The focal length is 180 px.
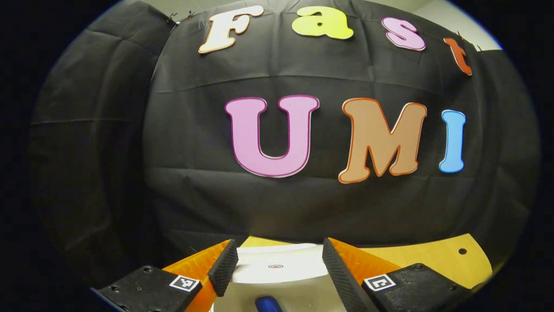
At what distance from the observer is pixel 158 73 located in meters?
0.583

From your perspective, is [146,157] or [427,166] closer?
[427,166]

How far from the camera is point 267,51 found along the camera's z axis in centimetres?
50.6

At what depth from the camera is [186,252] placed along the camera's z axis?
69.4cm

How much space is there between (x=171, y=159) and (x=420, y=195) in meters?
1.018

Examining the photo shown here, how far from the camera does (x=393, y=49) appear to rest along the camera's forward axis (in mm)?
404

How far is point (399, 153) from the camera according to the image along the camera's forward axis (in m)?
0.478

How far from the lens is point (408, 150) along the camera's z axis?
0.466 metres

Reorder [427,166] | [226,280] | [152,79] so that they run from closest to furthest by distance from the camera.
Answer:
1. [226,280]
2. [427,166]
3. [152,79]

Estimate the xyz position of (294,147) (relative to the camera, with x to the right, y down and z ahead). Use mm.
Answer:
(56, -30, 547)

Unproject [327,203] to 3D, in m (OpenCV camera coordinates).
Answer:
(0.179, 0.191, 0.565)

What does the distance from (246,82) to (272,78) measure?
9.4cm

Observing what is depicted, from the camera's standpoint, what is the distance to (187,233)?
67.8 centimetres

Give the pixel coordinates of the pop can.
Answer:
(270,307)

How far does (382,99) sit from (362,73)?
119 mm

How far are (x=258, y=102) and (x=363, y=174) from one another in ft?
1.445

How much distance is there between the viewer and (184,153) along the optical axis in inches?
24.02
